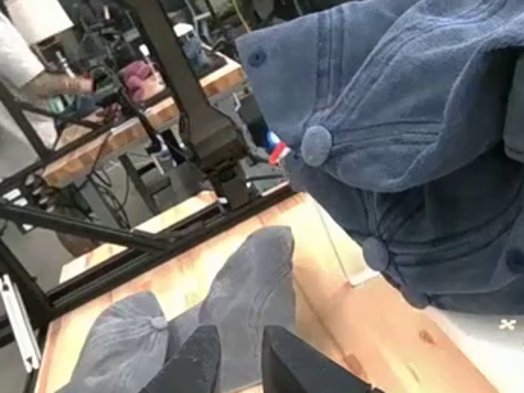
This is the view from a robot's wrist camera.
the top button near (316, 143) side-to-side offset from the jaws (inches) ... right: 1.5
the top button near (316, 143) forward distance from tips along the tool axis (inches) ... 4.7
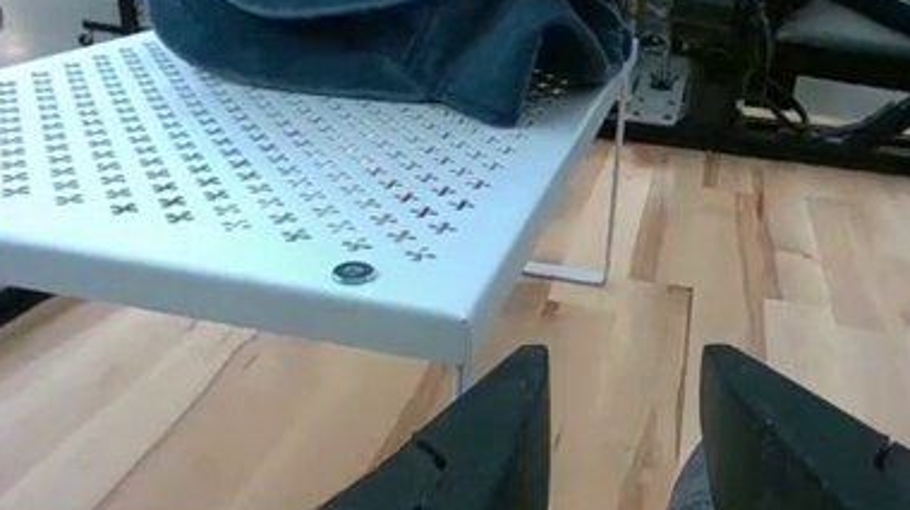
the hat near (451, 49) side-to-side offset from the jaws (inches) ... left: 2.1
the platform near (101, 175) forward distance from tips along the tool axis (inches) ... 4.1
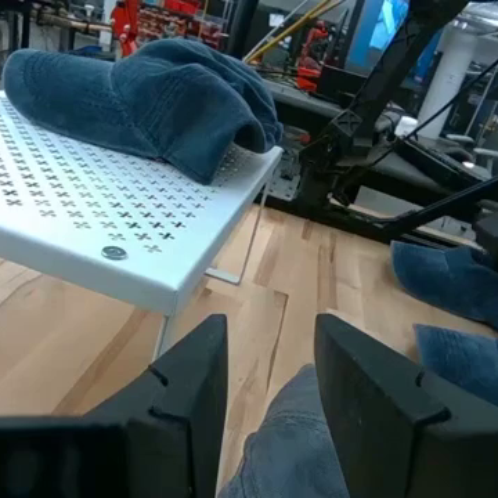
the blue hat near (170, 103) side-to-side offset from the jaws (inches) ... left: 2.0
the blue hat near (170, 103) forward distance from tips along the tool axis (inches) ... 8.4
